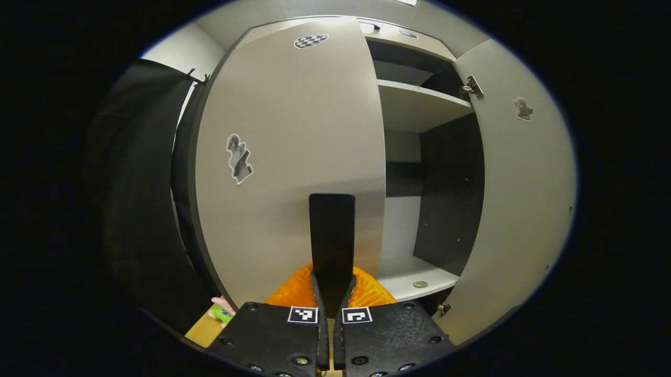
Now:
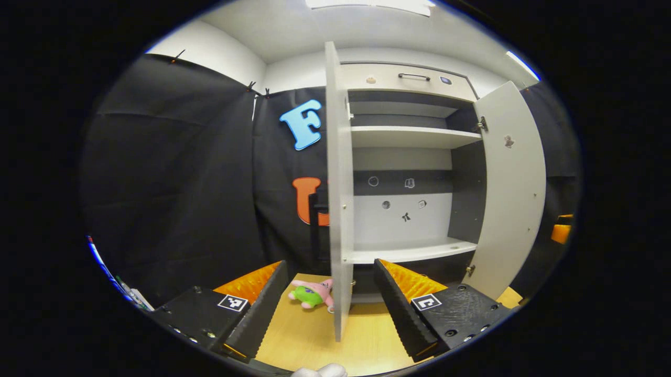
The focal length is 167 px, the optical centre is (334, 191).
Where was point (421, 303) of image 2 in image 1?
on the gripper
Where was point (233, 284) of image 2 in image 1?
on the gripper
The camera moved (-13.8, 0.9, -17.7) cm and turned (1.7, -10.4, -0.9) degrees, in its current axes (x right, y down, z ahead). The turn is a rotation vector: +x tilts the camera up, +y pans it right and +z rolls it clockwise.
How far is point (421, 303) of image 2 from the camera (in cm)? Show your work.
Match in image 1: it moves with the camera, so can't triangulate
Depth ≈ 6.0 cm
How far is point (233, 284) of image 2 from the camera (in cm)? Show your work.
Match in image 1: it moves with the camera, so can't triangulate
Depth ≈ 8.3 cm
